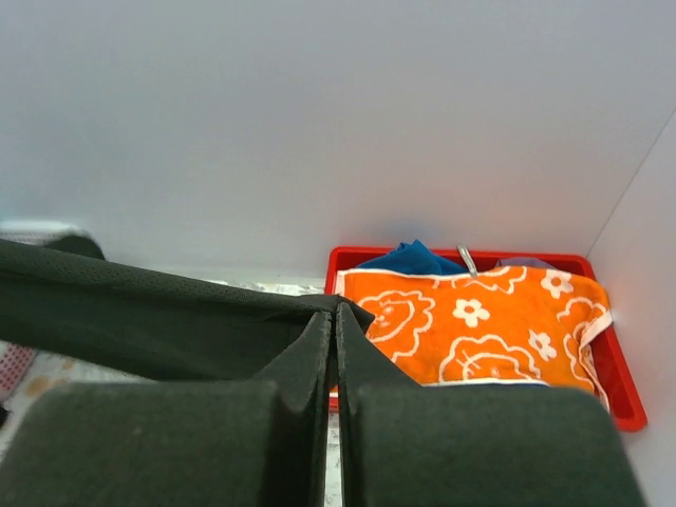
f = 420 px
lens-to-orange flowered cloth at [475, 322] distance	0.585 m
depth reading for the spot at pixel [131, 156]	0.659 m
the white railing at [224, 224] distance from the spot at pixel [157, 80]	no white railing in view
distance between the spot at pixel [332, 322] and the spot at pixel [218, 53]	0.507 m
